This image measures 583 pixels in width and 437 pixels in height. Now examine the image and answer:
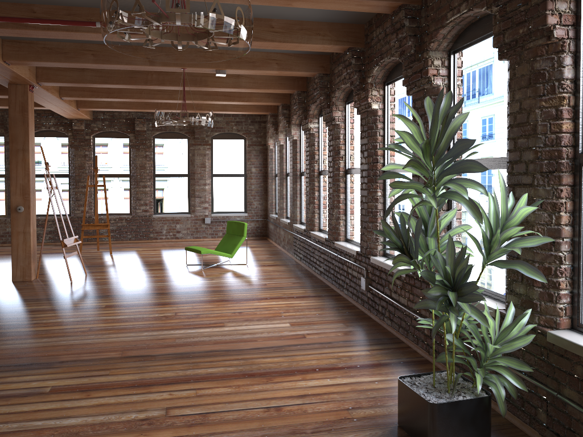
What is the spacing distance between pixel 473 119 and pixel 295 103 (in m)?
5.09

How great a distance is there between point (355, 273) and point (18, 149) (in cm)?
554

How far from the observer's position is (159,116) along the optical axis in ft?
22.0

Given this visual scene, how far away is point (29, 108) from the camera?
7926 mm

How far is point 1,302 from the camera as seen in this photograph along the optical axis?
21.4 feet

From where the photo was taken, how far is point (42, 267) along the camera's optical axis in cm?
917

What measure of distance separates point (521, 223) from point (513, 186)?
0.82 feet

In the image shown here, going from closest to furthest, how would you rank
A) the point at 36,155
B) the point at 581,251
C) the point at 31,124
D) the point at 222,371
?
the point at 581,251, the point at 222,371, the point at 31,124, the point at 36,155

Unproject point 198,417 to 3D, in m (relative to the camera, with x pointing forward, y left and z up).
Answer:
(3.36, 0.62, -1.48)

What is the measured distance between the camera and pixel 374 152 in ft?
19.2

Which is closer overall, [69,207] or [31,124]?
[31,124]

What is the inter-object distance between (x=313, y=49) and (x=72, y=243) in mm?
4989

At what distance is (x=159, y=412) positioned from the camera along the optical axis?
11.3 ft

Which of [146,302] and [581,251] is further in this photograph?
[146,302]

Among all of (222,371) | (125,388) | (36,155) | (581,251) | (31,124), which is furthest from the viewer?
(36,155)

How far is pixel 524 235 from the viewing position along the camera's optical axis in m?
3.18

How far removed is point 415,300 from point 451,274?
200 centimetres

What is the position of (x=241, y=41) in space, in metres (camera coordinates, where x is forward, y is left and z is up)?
(2.99, 0.29, 0.91)

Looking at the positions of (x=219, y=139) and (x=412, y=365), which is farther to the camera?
(x=219, y=139)

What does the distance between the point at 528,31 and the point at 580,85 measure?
45 cm

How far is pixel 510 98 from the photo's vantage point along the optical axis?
329cm

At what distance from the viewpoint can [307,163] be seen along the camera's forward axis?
8.89 m

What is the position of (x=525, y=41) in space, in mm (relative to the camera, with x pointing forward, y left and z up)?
(3155, -1462, 960)
